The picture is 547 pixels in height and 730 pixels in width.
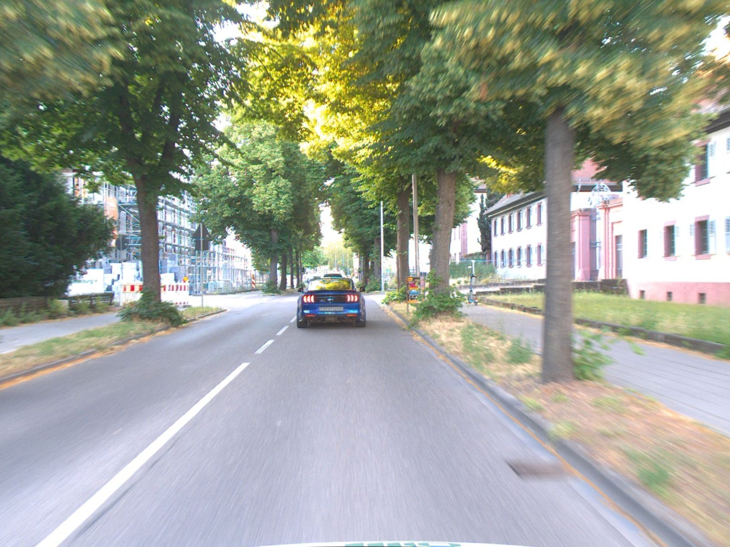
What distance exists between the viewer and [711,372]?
10.4 meters

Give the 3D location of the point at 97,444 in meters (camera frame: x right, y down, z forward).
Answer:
(-2.52, 1.53, 6.95)

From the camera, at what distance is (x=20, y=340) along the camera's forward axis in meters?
17.5

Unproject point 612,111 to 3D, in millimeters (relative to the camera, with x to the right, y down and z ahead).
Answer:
(2733, -1706, 8121)

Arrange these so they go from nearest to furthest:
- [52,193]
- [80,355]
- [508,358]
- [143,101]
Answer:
[508,358]
[80,355]
[143,101]
[52,193]

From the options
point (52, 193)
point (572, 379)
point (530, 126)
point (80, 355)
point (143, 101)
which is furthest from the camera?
point (52, 193)

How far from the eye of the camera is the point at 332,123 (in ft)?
90.3

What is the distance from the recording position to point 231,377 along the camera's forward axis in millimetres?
11241

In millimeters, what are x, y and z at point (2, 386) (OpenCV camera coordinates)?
(-5380, 1595, 10946)

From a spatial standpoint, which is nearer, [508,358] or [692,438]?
[692,438]

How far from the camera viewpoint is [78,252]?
28.5 m

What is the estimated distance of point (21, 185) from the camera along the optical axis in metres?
27.1

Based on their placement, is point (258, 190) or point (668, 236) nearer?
point (668, 236)

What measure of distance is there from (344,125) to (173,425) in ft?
82.4

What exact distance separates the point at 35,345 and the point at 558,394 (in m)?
12.4

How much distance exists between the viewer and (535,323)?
20.0m

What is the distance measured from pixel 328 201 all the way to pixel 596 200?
2630cm

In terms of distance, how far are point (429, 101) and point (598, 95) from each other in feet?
23.4

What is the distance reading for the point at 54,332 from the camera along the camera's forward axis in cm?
1971

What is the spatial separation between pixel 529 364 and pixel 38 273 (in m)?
19.9

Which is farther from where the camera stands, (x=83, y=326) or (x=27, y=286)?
(x=27, y=286)

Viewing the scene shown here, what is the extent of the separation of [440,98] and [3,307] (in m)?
13.7

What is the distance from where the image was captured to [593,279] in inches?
1860
